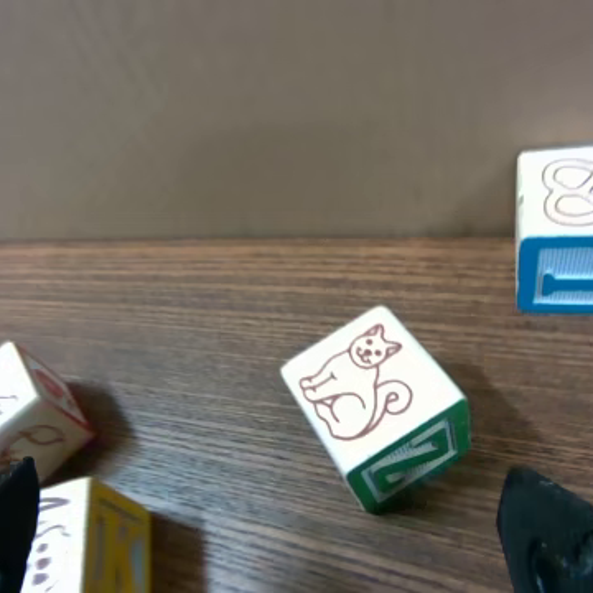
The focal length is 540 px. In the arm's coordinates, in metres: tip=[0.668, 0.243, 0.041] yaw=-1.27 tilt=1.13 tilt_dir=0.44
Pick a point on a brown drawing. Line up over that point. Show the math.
Brown drawing: pixel (351, 401)
Spot straight below the gripper: (323, 552)
Offset right in the image ≈ 0.015 m
Offset up in the image ≈ 0.022 m
Image right, in the arm's axes = (cos(yaw), sin(yaw)) = (cos(-1.27), sin(-1.27)) = (0.296, -0.955)
Image up, in the arm's axes = (-sin(yaw), cos(yaw)) = (0.955, 0.296)
Move = offset right * image right + offset up * image up = 0.015 * (0.296, -0.955) + 0.022 * (0.955, 0.296) = (0.025, -0.008) m
Target = tip + move = (0.668, 0.243) + (0.025, -0.008) = (0.693, 0.235) m
Length of the move = sqrt(0.025^2 + (-0.008)^2) = 0.026 m
Lined up before the move (within 0.02 m)? 0.026 >= 0.02, so no
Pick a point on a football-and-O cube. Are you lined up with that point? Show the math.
Football-and-O cube: pixel (7, 417)
Spot straight below the gripper: (323, 552)
Offset right in the image ≈ -0.081 m
Offset up in the image ≈ 0.033 m
Image right, in the arm's axes = (cos(yaw), sin(yaw)) = (cos(-1.27), sin(-1.27)) = (0.296, -0.955)
Image up, in the arm's axes = (-sin(yaw), cos(yaw)) = (0.955, 0.296)
Move = offset right * image right + offset up * image up = -0.081 * (0.296, -0.955) + 0.033 * (0.955, 0.296) = (0.008, 0.087) m
Target = tip + move = (0.668, 0.243) + (0.008, 0.087) = (0.676, 0.330) m
Length of the move = sqrt(0.008^2 + 0.087^2) = 0.087 m
Lined up (within 0.02 m)? 0.087 >= 0.02, so no
